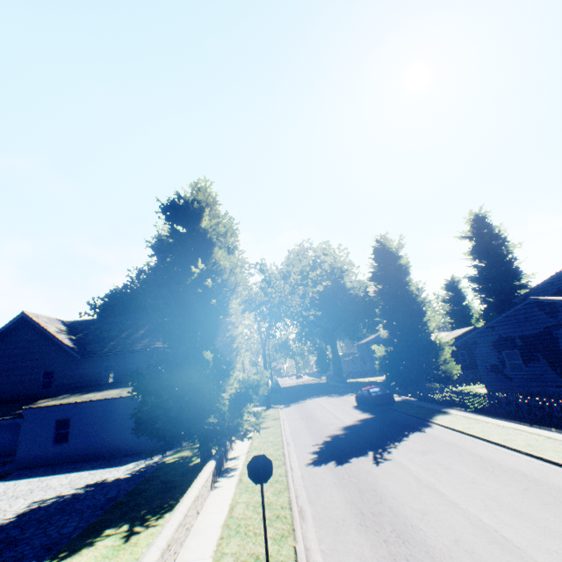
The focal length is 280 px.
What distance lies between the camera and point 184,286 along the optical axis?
14773 millimetres

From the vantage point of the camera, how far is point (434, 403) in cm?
2222

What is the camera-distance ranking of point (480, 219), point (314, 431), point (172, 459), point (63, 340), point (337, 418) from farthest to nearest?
1. point (480, 219)
2. point (63, 340)
3. point (337, 418)
4. point (314, 431)
5. point (172, 459)

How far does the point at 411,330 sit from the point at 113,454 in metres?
24.7

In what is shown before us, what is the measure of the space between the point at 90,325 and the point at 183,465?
21.3 m

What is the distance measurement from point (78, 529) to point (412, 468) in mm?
11281

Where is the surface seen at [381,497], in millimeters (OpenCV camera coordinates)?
(3053, 6572, 8531)

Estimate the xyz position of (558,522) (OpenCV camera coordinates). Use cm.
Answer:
(637, 554, 646)

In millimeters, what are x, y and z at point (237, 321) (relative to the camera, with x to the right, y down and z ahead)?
(-2360, 2217, 15258)

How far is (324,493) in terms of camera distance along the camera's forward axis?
9281 millimetres

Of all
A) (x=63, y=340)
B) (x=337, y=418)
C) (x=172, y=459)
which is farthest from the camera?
(x=63, y=340)

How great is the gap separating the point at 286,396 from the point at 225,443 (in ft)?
99.0

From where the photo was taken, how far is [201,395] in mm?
12523

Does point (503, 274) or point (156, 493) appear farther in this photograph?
point (503, 274)

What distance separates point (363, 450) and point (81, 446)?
681 inches

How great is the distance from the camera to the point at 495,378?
20625 mm

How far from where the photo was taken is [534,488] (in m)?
8.03

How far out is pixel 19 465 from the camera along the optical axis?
17.4 meters

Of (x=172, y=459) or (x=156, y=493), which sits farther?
(x=172, y=459)

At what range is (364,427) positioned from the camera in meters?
17.5

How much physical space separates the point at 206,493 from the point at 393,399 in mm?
17738

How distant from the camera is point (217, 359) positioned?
13945 millimetres

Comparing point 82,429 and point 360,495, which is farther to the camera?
point 82,429
